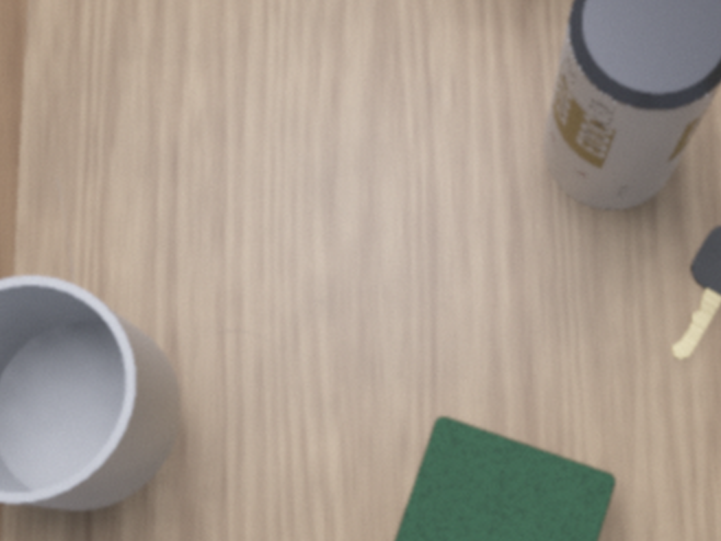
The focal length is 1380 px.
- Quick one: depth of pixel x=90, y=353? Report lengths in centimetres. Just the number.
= 54.1
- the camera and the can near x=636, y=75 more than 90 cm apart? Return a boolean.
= false
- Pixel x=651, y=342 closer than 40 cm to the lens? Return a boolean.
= false
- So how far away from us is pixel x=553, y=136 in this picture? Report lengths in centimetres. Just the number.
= 50.6
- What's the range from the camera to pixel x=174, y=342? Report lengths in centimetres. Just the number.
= 54.3
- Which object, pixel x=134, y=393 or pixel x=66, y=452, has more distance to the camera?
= pixel x=66, y=452
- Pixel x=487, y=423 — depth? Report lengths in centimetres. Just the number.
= 52.9
